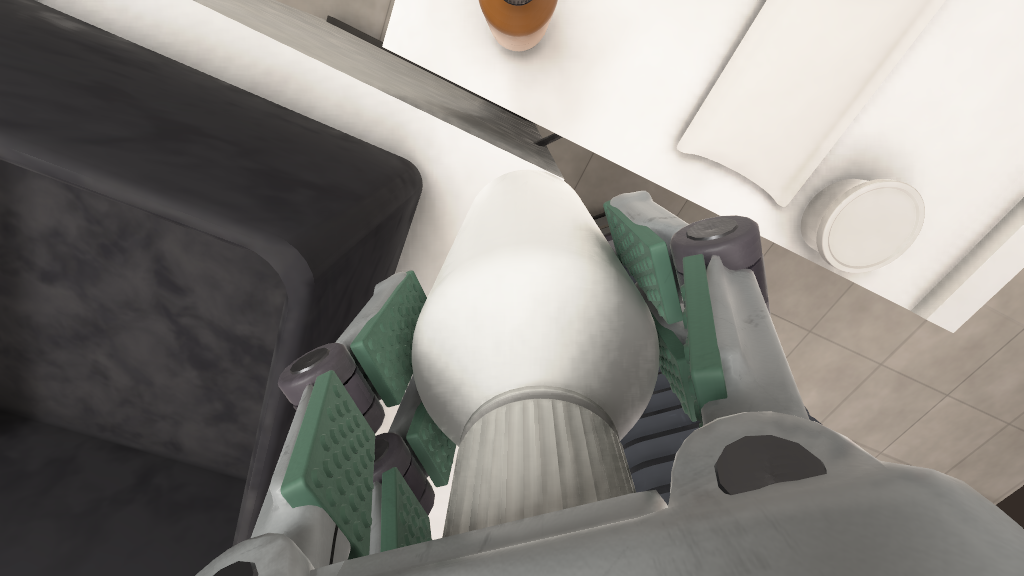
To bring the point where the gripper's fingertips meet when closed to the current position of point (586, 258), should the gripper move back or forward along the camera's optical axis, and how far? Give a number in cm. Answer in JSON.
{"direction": "back", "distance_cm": 3.2}

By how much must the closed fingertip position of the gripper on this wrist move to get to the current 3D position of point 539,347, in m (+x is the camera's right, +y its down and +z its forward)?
(0.000, 0.001, -0.046)

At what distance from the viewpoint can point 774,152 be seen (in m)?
0.379

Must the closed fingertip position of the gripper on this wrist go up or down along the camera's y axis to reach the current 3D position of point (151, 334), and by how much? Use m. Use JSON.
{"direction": "down", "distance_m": 0.044}

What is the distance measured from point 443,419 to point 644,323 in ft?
0.171

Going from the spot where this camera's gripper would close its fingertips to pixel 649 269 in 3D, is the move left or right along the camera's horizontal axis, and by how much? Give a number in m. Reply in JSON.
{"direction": "right", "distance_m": 0.025}

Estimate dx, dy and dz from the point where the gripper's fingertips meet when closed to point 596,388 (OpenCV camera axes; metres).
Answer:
(0.011, 0.009, -0.046)

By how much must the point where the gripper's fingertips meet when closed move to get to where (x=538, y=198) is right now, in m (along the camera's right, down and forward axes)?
(0.003, -0.043, 0.018)

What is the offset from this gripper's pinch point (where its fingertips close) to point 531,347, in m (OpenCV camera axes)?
(-0.002, 0.001, -0.046)

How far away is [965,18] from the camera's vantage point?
34.7 cm

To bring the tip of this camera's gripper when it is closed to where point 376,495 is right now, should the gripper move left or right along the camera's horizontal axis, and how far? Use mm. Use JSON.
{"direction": "left", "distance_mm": 37}

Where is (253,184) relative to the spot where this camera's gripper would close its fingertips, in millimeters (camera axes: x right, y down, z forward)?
(-143, -66, 91)

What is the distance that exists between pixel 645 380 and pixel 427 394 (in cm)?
5.2

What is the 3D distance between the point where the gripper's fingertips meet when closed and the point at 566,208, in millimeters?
42

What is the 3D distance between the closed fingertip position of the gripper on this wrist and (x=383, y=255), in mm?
243

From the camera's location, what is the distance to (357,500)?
0.230 ft

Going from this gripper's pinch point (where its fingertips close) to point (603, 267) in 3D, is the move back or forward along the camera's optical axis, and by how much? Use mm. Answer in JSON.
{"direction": "back", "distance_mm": 32}

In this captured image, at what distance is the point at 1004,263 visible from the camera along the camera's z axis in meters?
0.418

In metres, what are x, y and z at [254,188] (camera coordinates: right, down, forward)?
(-0.135, -0.052, 0.216)

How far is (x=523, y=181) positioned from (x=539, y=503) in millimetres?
144
